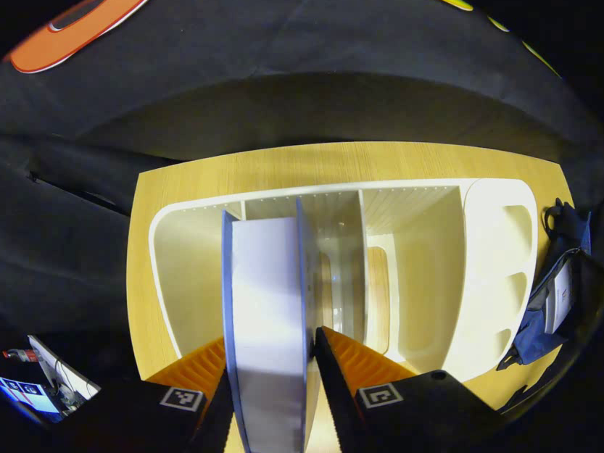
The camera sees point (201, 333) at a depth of 17.8 cm.
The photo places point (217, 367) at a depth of 7.8 cm.
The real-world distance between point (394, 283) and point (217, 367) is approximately 28.1 cm.
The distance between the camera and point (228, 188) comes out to 35.9 cm.
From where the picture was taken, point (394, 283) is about 30.1 cm away.
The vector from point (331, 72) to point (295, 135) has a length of 14.1 cm.
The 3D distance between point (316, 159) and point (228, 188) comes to 15.2 cm.
